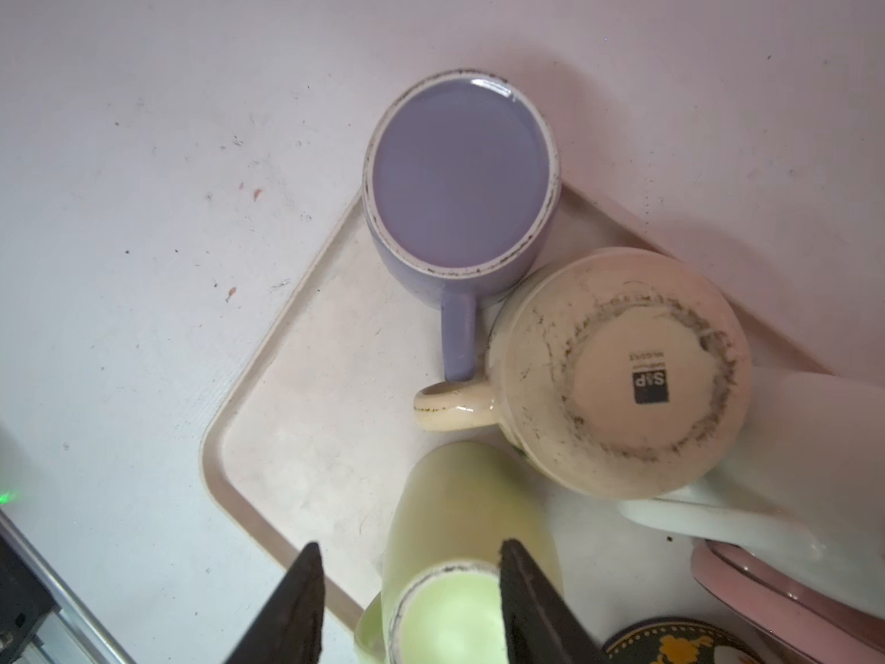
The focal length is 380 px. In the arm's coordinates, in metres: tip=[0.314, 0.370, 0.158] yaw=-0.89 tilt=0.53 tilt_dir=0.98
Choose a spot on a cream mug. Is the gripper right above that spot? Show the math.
Cream mug: pixel (622, 369)
Spot straight below the gripper: (440, 440)
Error right in the image ≈ 0.069 m
Error up in the image ≈ 0.043 m
Image right, in the arm's axes = (cos(yaw), sin(yaw)) = (cos(-0.89), sin(-0.89)) = (0.629, -0.777)
Image up, in the arm's axes = (-sin(yaw), cos(yaw)) = (0.777, 0.629)
Move = error right · image right + error up · image up = 0.069 · (0.629, -0.777) + 0.043 · (0.777, 0.629) = (0.077, -0.027) m
Target = tip + move = (0.314, 0.370) + (0.077, -0.027) = (0.391, 0.343) m
Length of the move = √(0.077² + (-0.027)²) = 0.082 m
Lined up (within 0.02 m)? 0.082 ≥ 0.02, so no
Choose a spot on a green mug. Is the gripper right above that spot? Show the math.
Green mug: pixel (466, 506)
Spot straight below the gripper: (440, 440)
Error right in the image ≈ 0.016 m
Error up in the image ≈ -0.010 m
Image right, in the arm's axes = (cos(yaw), sin(yaw)) = (cos(-0.89), sin(-0.89)) = (0.629, -0.777)
Image up, in the arm's axes = (-sin(yaw), cos(yaw)) = (0.777, 0.629)
Move = error right · image right + error up · image up = 0.016 · (0.629, -0.777) + (-0.010) · (0.777, 0.629) = (0.002, -0.019) m
Target = tip + move = (0.314, 0.370) + (0.002, -0.019) = (0.316, 0.351) m
Length of the move = √(0.002² + (-0.019)²) = 0.019 m
Lined up (within 0.02 m)? 0.019 < 0.02, so yes
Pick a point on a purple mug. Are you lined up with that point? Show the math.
Purple mug: pixel (462, 190)
Spot straight below the gripper: (440, 440)
Error right in the image ≈ 0.015 m
Error up in the image ≈ 0.106 m
Image right, in the arm's axes = (cos(yaw), sin(yaw)) = (cos(-0.89), sin(-0.89)) = (0.629, -0.777)
Image up, in the arm's axes = (-sin(yaw), cos(yaw)) = (0.777, 0.629)
Move = error right · image right + error up · image up = 0.015 · (0.629, -0.777) + 0.106 · (0.777, 0.629) = (0.092, 0.055) m
Target = tip + move = (0.314, 0.370) + (0.092, 0.055) = (0.406, 0.425) m
Length of the move = √(0.092² + 0.055²) = 0.107 m
Lined up (within 0.02 m)? 0.107 ≥ 0.02, so no
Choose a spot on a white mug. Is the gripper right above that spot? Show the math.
White mug: pixel (830, 477)
Spot straight below the gripper: (440, 440)
Error right in the image ≈ 0.131 m
Error up in the image ≈ 0.011 m (measured parallel to the ground, though from here the point appears below the landing spot)
Image right, in the arm's axes = (cos(yaw), sin(yaw)) = (cos(-0.89), sin(-0.89)) = (0.629, -0.777)
Image up, in the arm's axes = (-sin(yaw), cos(yaw)) = (0.777, 0.629)
Move = error right · image right + error up · image up = 0.131 · (0.629, -0.777) + 0.011 · (0.777, 0.629) = (0.091, -0.095) m
Target = tip + move = (0.314, 0.370) + (0.091, -0.095) = (0.405, 0.275) m
Length of the move = √(0.091² + (-0.095)²) = 0.132 m
Lined up (within 0.02 m)? 0.132 ≥ 0.02, so no
